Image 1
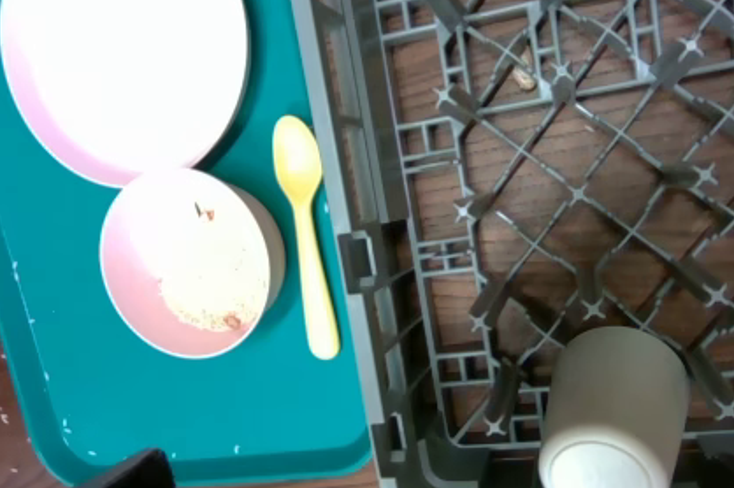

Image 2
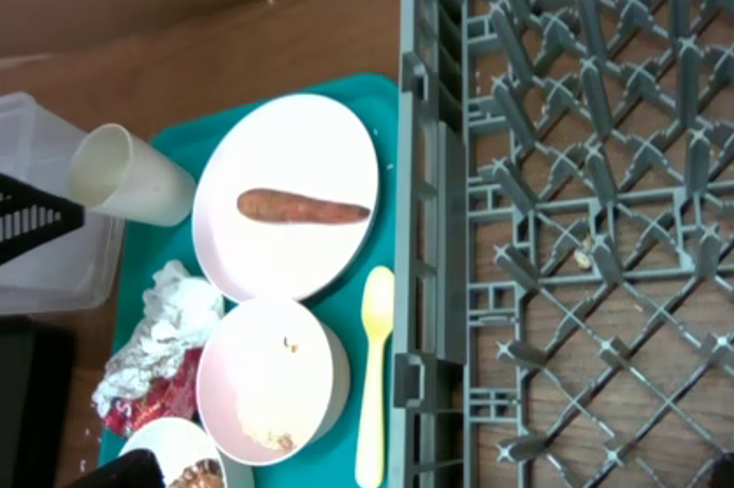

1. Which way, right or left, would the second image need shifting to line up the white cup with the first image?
Right
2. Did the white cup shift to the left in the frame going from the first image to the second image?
Yes
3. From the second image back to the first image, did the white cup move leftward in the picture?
No
